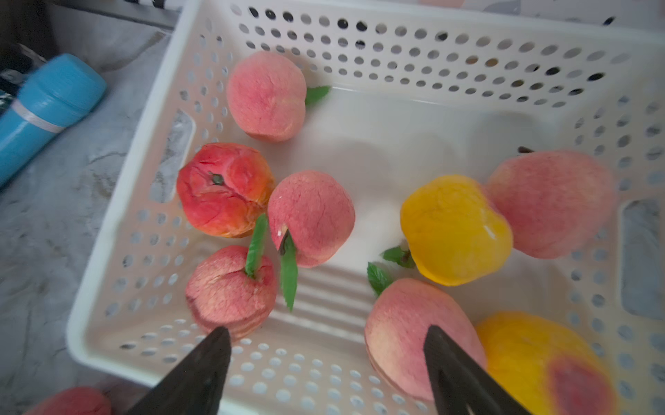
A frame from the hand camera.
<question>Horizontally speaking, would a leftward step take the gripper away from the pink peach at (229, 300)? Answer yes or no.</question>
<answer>no</answer>
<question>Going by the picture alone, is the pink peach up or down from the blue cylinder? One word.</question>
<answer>down</answer>
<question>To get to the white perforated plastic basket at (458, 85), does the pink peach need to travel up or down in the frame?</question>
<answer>up</answer>
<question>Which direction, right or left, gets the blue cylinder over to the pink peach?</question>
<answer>right</answer>
